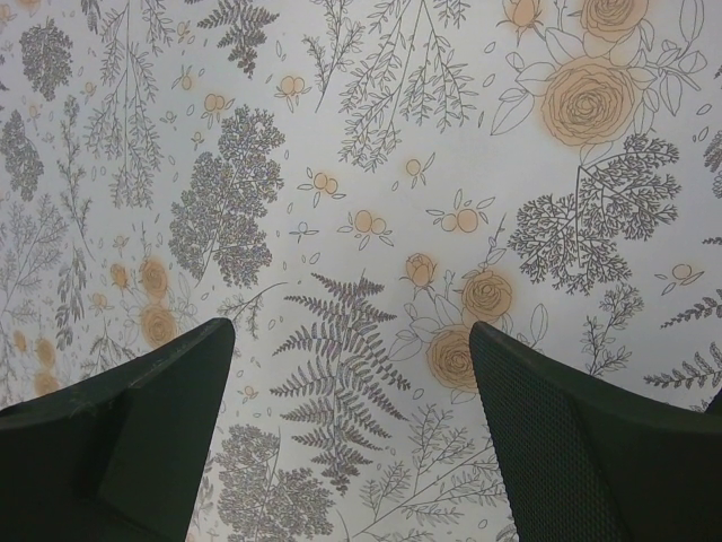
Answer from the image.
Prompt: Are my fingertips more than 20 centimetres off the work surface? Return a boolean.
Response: false

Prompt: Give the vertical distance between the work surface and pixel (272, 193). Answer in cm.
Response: 0.0 centimetres

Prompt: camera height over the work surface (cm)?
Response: 24.5 centimetres

